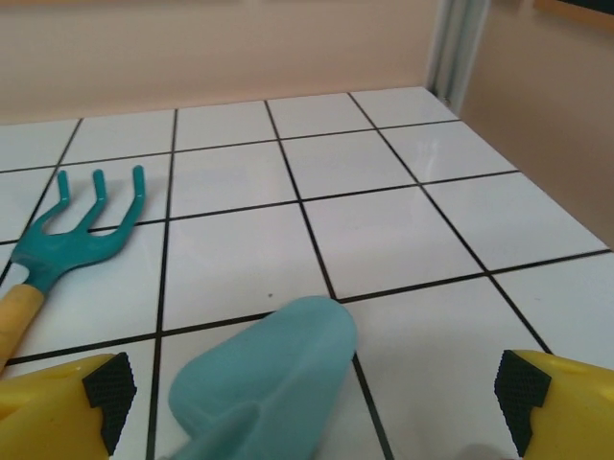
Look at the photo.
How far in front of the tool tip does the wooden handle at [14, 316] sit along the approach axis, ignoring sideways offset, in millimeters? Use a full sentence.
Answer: Ignoring sideways offset, the wooden handle at [14, 316] is ahead of the fingertips along the approach axis by 88 mm.
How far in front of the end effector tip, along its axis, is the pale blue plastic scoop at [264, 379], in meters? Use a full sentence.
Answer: In the pointing direction, the distance still to close between the jaws and the pale blue plastic scoop at [264, 379] is 0.06 m.
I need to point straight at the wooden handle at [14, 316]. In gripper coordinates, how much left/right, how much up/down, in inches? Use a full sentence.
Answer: To center the wooden handle at [14, 316] on the tool axis, the gripper moves 6 in left and 2 in down.
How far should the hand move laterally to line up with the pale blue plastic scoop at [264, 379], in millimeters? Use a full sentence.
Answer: Relative to the jaws, the side-to-side position of the pale blue plastic scoop at [264, 379] is 22 mm left.
